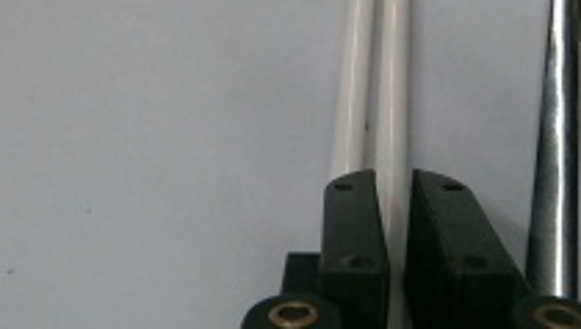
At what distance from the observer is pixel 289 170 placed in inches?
4.87

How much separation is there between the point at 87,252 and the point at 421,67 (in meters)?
0.079

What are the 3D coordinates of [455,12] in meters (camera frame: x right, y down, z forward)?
(0.037, -0.034, 0.131)

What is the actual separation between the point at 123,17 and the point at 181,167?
0.136ft

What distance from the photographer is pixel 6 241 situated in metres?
0.127

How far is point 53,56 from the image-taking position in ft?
0.467

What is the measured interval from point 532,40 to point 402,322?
0.234 feet

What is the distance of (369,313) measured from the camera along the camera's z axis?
0.236 feet

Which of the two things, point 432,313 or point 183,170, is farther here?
point 183,170

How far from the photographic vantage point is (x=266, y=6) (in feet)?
0.456

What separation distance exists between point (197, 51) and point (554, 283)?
0.089m

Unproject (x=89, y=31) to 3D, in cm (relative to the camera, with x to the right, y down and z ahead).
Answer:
(-4.6, -3.1, 14.4)

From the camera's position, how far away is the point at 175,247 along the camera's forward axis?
0.399 feet

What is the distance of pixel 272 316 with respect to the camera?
0.222 ft

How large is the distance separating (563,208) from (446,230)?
4.3cm

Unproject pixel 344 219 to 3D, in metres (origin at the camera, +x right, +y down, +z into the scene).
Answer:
(0.008, 0.008, 0.085)

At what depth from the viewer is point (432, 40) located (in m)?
0.130

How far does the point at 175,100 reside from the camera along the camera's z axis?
0.133 meters

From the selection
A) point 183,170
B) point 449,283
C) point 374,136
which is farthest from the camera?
point 183,170

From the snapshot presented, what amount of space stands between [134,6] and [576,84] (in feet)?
0.329

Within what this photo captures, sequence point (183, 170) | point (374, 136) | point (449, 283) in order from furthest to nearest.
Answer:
1. point (183, 170)
2. point (374, 136)
3. point (449, 283)

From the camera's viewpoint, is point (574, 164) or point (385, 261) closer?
point (385, 261)

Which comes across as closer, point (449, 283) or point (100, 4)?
point (449, 283)
